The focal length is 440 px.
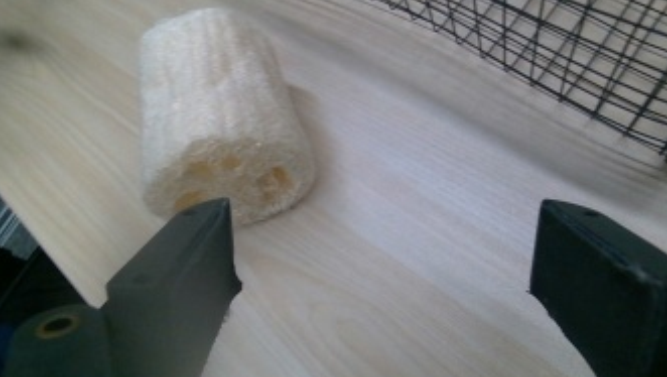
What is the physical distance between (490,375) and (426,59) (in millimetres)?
137

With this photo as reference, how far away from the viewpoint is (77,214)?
248 millimetres

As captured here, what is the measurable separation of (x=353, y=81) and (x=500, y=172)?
0.08 meters

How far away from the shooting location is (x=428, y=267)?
6.80 inches

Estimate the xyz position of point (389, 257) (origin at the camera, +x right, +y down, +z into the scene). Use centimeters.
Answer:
(2.3, 2.8, 17.9)

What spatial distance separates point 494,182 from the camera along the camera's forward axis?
174mm

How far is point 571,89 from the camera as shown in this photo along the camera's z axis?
17.6 centimetres

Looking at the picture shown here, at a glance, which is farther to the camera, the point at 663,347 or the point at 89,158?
the point at 89,158

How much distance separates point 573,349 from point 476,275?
0.132 feet

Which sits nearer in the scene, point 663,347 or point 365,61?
point 663,347

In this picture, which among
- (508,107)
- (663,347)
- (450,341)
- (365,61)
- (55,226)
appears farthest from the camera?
(55,226)

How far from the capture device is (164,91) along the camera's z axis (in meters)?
0.17

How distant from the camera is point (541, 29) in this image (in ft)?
0.62

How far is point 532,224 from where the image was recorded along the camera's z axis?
16.4 centimetres

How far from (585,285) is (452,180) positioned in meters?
0.10

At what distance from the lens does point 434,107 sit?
194mm

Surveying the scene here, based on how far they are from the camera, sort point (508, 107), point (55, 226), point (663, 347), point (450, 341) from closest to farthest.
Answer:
point (663, 347)
point (450, 341)
point (508, 107)
point (55, 226)

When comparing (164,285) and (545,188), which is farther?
(545,188)

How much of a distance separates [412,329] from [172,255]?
116 millimetres

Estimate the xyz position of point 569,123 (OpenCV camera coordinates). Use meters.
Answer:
(0.094, -0.026, 0.171)

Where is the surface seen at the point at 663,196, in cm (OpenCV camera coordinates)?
(11.8, 0.3, 15.2)

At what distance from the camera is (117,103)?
0.877ft
